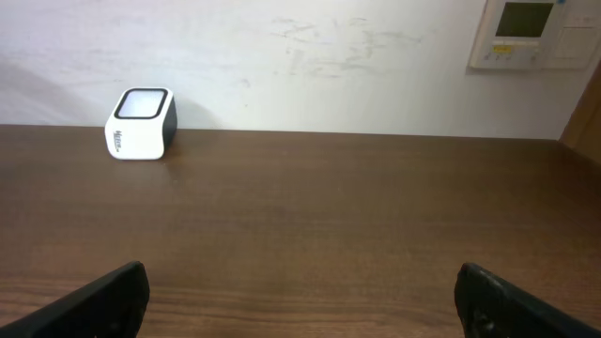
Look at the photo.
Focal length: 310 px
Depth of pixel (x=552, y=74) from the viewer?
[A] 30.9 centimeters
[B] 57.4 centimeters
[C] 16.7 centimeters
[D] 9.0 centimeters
B

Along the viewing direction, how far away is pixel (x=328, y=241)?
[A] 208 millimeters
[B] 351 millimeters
B

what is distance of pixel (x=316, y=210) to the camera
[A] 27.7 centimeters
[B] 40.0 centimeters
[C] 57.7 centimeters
B

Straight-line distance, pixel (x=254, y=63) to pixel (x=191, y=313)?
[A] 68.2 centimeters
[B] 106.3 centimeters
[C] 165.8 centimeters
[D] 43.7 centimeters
D

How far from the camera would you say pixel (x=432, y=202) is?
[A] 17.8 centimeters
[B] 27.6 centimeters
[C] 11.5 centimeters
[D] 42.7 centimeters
D

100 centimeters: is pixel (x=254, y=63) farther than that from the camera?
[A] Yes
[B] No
B

